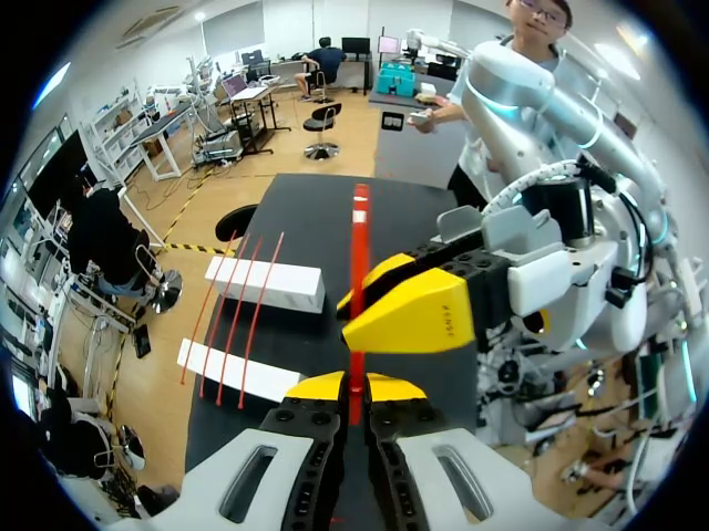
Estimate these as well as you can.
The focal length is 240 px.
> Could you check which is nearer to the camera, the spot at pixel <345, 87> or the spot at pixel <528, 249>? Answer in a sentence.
The spot at pixel <528, 249> is nearer.
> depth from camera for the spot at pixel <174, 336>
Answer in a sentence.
It's 4.0 ft away.
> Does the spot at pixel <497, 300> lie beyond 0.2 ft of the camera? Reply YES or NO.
YES
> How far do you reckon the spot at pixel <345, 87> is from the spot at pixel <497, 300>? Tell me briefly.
~16.4 ft
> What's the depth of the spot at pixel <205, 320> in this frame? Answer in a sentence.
It's about 4.2 ft away.
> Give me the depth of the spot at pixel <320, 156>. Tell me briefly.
7.1 ft, roughly.
